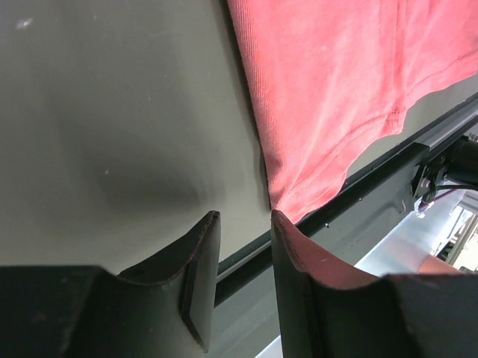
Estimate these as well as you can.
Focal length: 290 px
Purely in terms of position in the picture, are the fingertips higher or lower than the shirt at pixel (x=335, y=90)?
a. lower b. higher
a
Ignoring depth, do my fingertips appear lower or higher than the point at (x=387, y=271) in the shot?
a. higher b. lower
a
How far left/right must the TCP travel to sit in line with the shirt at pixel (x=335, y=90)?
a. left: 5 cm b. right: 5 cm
b
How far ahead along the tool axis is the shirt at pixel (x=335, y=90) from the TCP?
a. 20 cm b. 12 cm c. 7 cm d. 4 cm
c
